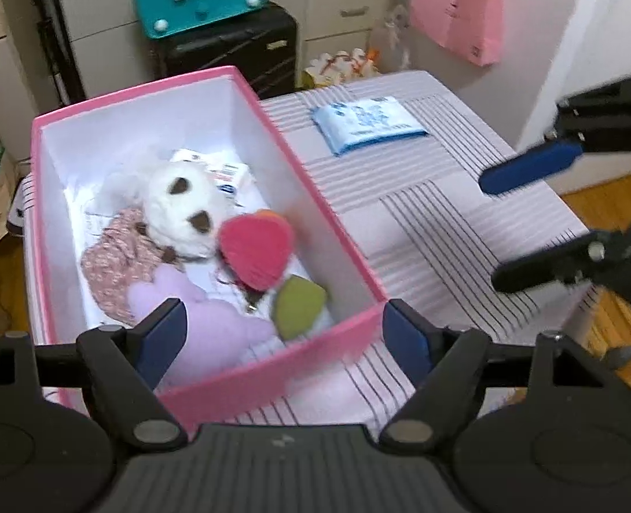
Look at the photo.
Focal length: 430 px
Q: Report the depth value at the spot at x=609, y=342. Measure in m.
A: I'd estimate 1.094 m.
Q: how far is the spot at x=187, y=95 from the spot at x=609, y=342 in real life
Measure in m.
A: The distance is about 1.329 m.
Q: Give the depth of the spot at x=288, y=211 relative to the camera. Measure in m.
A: Approximately 0.375 m.
